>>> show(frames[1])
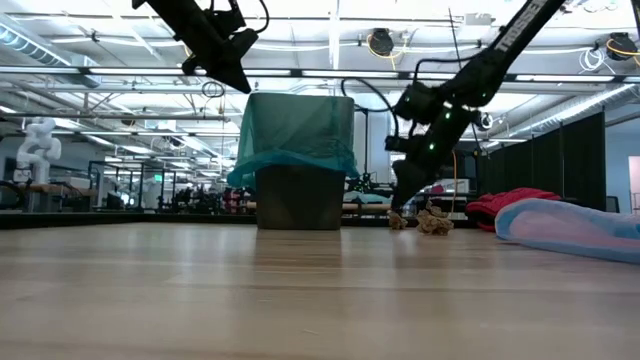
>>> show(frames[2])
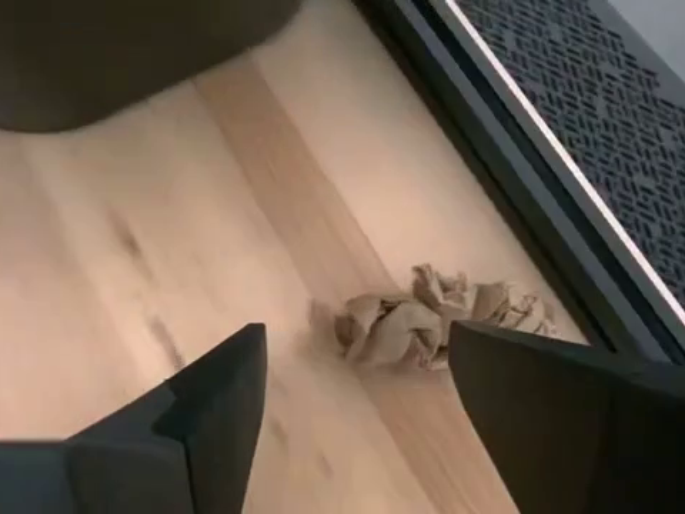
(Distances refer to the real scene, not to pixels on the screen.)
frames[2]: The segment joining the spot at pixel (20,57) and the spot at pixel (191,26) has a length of six centimetres.
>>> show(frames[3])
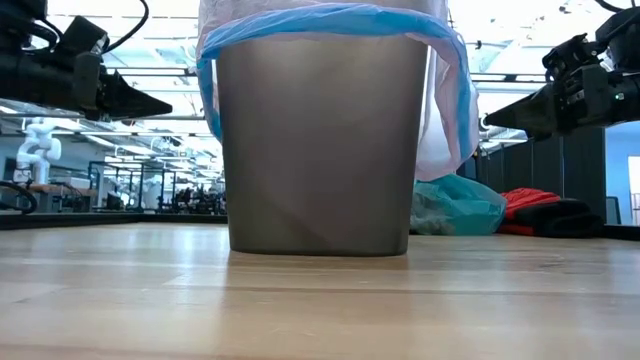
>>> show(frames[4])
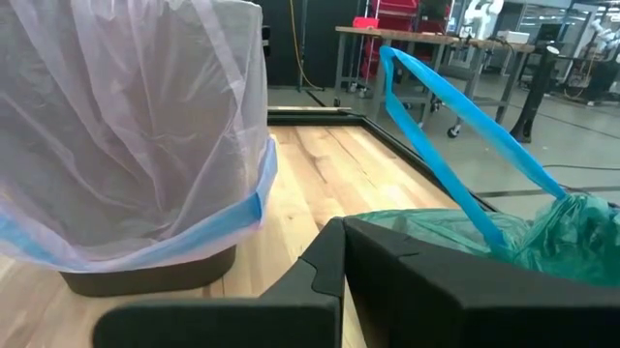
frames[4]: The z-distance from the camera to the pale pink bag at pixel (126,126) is nineteen centimetres.
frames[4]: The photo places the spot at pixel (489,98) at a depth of three hundred fifty-five centimetres.
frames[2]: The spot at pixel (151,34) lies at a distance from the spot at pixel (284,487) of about seventeen centimetres.
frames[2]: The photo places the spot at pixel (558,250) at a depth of eighteen centimetres.
